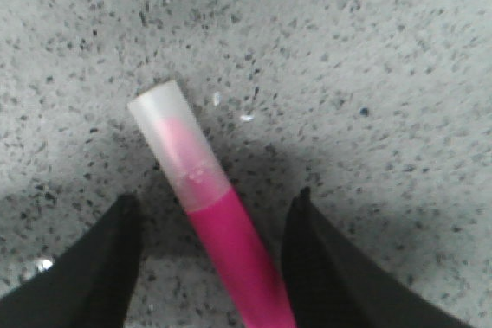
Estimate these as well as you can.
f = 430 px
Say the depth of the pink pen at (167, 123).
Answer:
about 4.7 inches
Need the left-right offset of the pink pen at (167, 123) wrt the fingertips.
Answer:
0.5 inches to the left
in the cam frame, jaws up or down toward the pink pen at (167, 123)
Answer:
up
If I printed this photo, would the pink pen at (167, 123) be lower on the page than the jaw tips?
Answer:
no
